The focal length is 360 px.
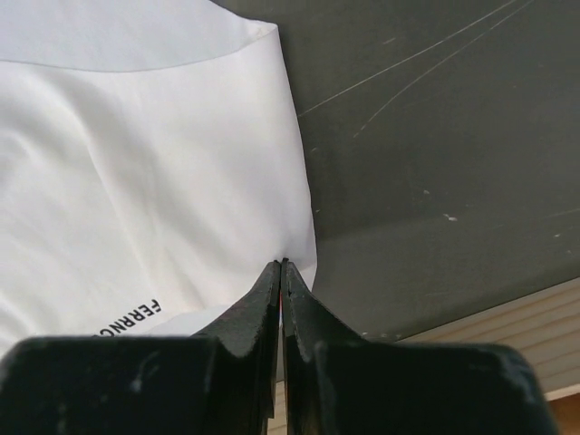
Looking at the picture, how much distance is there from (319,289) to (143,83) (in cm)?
12.1

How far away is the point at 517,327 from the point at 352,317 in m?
0.08

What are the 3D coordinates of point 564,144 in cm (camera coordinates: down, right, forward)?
(-3.1, 11.1, 14.3)

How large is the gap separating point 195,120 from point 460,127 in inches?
4.06

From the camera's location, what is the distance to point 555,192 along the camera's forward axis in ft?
0.51

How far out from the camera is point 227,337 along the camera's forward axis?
73mm

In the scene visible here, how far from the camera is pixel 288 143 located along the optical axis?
13.6 centimetres

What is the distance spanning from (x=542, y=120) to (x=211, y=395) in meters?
0.16

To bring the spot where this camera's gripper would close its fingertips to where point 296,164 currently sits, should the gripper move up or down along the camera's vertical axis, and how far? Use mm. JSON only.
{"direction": "up", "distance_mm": 42}

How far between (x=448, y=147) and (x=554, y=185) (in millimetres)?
53

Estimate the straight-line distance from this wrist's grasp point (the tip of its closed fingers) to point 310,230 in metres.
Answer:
0.02

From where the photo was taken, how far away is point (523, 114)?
136 mm

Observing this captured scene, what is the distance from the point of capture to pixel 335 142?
141 millimetres

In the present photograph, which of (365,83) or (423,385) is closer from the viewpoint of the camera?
(423,385)

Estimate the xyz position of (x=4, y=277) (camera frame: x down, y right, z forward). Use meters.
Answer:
(0.028, -0.140, 0.173)

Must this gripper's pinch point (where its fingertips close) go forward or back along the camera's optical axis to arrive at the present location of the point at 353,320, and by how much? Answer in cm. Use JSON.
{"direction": "forward", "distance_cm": 4.4}

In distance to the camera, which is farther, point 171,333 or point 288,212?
point 171,333

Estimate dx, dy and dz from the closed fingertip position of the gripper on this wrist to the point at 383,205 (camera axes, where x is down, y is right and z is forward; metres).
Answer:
(-0.027, 0.045, 0.007)

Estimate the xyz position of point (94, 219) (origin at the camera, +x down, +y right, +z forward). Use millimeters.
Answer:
(0, -87, 157)

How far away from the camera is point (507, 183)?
0.15m

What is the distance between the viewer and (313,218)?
0.16 meters

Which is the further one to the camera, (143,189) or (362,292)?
(362,292)

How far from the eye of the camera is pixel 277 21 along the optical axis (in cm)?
11.9

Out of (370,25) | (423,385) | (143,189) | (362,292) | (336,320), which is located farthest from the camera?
(362,292)

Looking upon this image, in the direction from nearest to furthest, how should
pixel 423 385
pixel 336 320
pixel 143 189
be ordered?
pixel 423 385, pixel 336 320, pixel 143 189

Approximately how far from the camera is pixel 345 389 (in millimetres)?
31

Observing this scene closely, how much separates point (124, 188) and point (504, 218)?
16.8 centimetres
